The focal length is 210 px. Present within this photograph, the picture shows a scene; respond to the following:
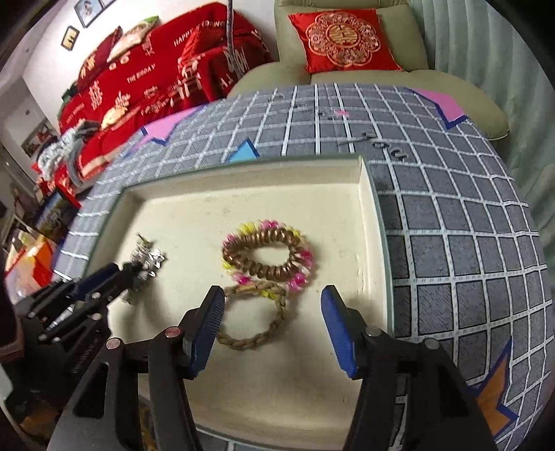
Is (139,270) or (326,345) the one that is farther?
(139,270)

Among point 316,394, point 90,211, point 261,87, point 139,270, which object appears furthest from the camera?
point 261,87

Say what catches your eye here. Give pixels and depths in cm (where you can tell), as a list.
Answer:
- tray (367,207): 15.5 cm
- braided bracelet (258,317)

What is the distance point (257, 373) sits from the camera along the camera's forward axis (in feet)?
0.405

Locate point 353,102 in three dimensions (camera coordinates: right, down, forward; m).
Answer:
(0.129, -0.212, 0.270)

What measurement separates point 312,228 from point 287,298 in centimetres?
6.0

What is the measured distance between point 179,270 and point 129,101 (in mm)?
1800

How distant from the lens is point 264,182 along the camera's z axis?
0.660ft

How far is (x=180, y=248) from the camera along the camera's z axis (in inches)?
7.56

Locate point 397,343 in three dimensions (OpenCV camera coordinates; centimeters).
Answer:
(5.1, 4.3, 6.8)

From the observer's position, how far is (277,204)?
19.2cm

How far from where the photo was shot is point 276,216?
7.29 inches

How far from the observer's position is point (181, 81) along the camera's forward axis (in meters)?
0.636

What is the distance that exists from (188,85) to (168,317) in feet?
2.851

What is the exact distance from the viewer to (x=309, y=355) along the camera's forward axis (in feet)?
0.405

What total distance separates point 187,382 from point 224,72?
3.021ft

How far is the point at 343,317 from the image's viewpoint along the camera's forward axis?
0.088m

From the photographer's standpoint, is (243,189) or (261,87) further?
(261,87)
